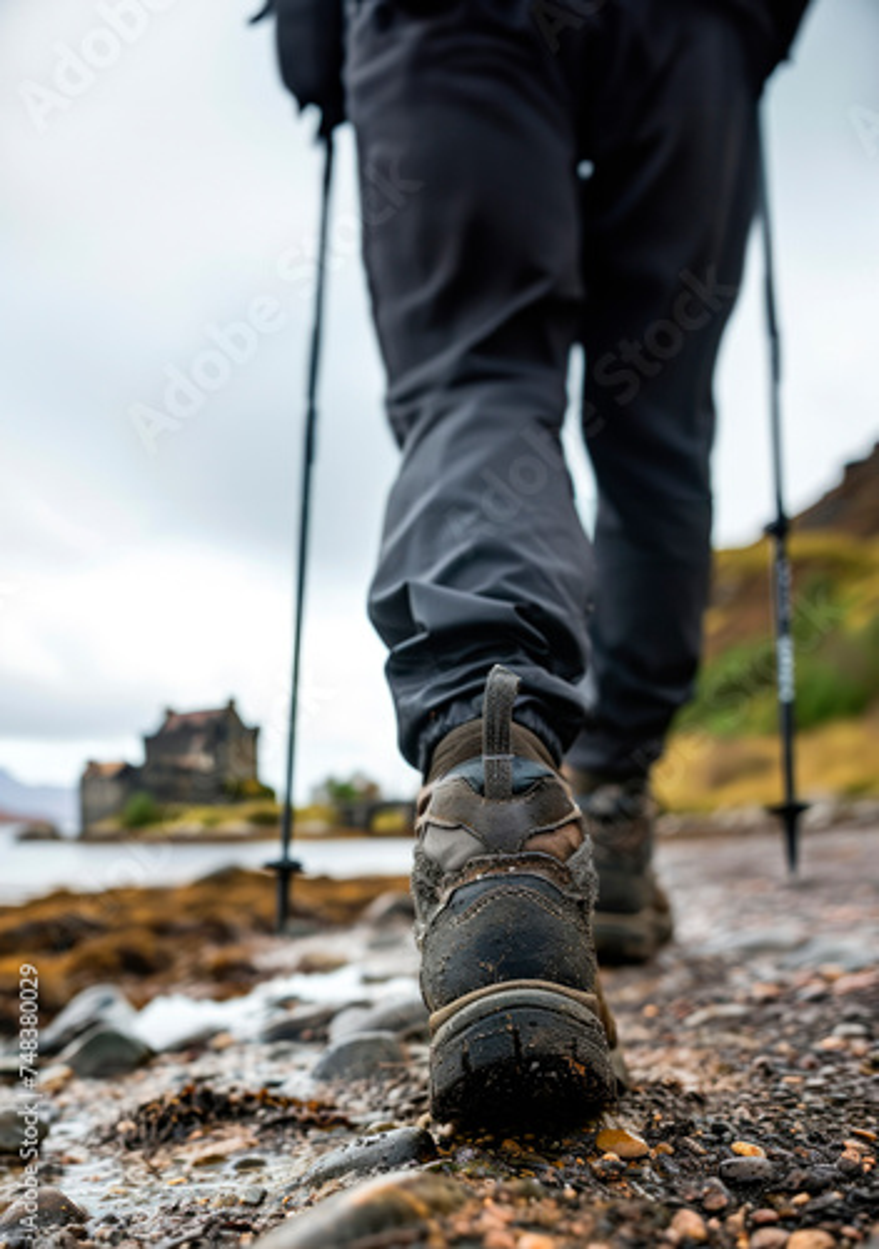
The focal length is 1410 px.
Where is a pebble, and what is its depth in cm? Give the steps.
Pixel: (373, 1155)
Opposite edges: (303, 1177), (433, 1140)
Apparent size = sqrt((433 - 303)^2 + (1177 - 1140)^2) = 135 px
Real size ≈ 6.1 cm
Distance from the camera = focal length * real size / apparent size = 1410 * 6.1 / 135 = 63.7 cm
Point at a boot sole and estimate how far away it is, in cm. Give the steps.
Pixel: (520, 1057)
Opposite edges: (430, 1065), (608, 1052)
Apparent size = sqrt((608 - 430)^2 + (1065 - 1052)^2) = 178 px
Real size ≈ 8.0 cm
Distance from the camera = focal length * real size / apparent size = 1410 * 8.0 / 178 = 63.4 cm
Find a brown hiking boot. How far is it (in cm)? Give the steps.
Pixel: (508, 933)
Opposite edges: (493, 673), (528, 1122)
Apparent size = sqrt((528 - 493)^2 + (1122 - 673)^2) = 450 px
Real size ≈ 21.1 cm
Distance from the camera = focal length * real size / apparent size = 1410 * 21.1 / 450 = 66.1 cm
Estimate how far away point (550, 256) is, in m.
0.854
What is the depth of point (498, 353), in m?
0.845
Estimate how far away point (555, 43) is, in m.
0.896
